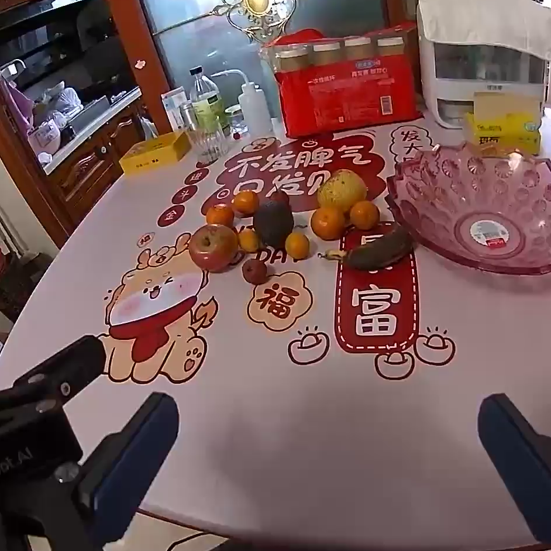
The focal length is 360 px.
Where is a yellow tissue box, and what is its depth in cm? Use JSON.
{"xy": [166, 148], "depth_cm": 75.8}
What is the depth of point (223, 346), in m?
0.396
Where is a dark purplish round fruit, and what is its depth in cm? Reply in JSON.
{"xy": [273, 223], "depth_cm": 46.0}
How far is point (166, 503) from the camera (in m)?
0.280
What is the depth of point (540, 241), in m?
0.403
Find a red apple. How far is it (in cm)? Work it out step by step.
Pixel: (214, 244)
Opposite edges: (202, 268), (223, 225)
Size in the image = √((223 - 202)² + (268 - 225)²) = 48 px
Real size ≈ 6.4 cm
Distance = focal length × real size / size in the image = 360 × 6.4 / 48 = 48.0 cm
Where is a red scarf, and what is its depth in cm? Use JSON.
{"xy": [150, 333], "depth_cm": 42.7}
